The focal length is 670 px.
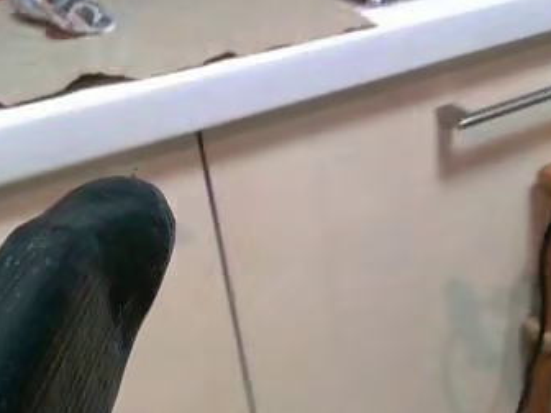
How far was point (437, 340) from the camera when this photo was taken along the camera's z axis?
0.62 m

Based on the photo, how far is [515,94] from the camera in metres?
0.52

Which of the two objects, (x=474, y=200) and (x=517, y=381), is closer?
(x=474, y=200)

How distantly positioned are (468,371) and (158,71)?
17.26 inches

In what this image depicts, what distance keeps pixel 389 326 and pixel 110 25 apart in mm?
336

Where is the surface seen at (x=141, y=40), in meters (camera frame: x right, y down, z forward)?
(-0.093, -0.116, 0.463)

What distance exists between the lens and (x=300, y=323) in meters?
0.54

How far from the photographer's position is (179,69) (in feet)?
1.32

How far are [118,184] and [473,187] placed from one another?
0.49m

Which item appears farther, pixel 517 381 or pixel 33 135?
pixel 517 381

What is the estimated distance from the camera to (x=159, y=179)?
1.411ft

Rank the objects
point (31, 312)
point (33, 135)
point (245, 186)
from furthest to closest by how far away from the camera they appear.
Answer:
point (245, 186) > point (33, 135) > point (31, 312)

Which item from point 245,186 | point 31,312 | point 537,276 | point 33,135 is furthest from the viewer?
point 537,276

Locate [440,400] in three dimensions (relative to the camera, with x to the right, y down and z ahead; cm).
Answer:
(16.1, 18.9, 66.2)

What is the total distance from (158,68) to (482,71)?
250 mm

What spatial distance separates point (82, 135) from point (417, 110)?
0.24 meters

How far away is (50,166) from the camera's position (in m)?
0.39

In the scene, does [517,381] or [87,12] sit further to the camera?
[517,381]

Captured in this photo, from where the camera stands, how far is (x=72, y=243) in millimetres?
75

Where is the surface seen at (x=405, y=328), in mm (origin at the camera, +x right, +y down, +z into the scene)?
(114, 106, 591)

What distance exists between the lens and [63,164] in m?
0.39

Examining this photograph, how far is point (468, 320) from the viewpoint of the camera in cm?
62.3

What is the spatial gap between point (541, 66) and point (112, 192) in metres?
0.51
